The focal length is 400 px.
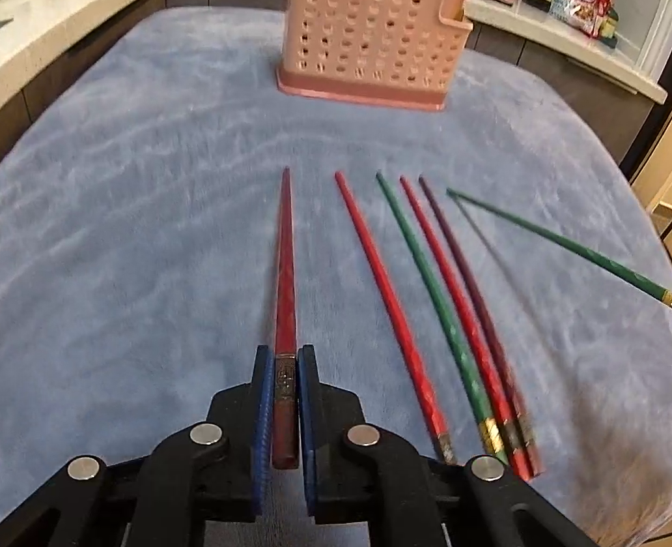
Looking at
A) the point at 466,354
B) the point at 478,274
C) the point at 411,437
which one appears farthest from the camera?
the point at 478,274

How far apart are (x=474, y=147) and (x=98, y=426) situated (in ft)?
1.28

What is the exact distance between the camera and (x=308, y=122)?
0.34m

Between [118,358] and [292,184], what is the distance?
17.0 centimetres

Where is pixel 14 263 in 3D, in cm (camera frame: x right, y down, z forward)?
(-20.1, -0.4, 19.4)

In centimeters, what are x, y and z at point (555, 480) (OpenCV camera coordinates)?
(13.5, 12.3, 19.1)

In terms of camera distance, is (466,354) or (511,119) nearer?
(466,354)

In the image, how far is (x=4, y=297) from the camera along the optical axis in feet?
0.59

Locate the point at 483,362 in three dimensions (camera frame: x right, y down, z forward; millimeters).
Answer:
(89, 53, 225)

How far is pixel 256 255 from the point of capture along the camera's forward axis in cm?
24.1

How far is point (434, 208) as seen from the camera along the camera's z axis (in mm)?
301

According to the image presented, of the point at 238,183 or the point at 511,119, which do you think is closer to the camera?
the point at 238,183

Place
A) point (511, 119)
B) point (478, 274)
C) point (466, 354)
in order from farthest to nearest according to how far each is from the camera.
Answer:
point (511, 119)
point (478, 274)
point (466, 354)

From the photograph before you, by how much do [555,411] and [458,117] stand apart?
1.059 feet

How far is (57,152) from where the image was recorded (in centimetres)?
25.8

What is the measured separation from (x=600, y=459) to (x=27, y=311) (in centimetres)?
36.9

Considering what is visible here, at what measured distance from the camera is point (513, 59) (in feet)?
2.55

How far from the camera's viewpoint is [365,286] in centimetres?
24.5

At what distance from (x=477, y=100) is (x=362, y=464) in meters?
0.49

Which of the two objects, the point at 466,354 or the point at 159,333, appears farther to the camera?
the point at 466,354

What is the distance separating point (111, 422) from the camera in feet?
0.54

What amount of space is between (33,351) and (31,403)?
3.1 cm

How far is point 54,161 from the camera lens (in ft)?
0.83
